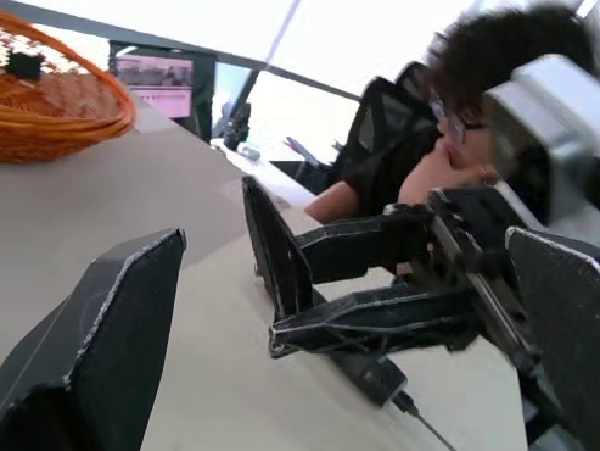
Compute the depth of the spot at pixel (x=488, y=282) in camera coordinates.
The depth is 167 mm.

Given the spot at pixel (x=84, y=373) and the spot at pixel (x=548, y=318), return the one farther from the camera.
The spot at pixel (x=548, y=318) is the more distant one.

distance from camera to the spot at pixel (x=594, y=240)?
Maybe 159 mm.

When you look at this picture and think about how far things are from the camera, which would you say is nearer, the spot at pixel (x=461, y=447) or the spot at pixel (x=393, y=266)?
Pretty sure it's the spot at pixel (x=393, y=266).

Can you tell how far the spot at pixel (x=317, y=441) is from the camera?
Somewhere near 365 mm.

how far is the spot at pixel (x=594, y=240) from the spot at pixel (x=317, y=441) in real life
Roughly 274 mm.

